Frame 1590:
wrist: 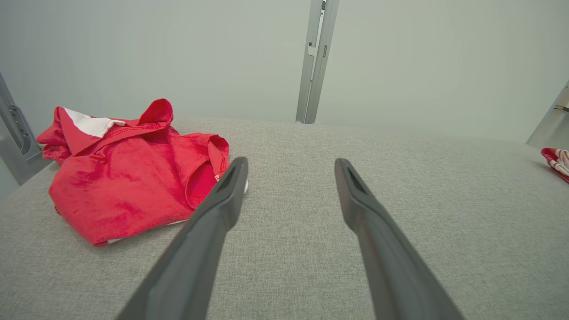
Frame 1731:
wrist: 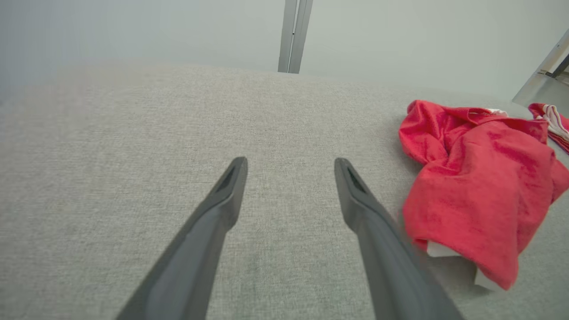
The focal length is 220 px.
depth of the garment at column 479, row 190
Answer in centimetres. 15.4
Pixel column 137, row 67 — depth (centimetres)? 35.6
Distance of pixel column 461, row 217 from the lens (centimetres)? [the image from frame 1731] 15.0
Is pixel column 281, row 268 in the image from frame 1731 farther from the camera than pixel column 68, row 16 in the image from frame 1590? no
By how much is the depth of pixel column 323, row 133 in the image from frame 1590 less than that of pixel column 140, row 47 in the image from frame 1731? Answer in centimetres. 19.8
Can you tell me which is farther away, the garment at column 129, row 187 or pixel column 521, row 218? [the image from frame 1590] pixel column 521, row 218
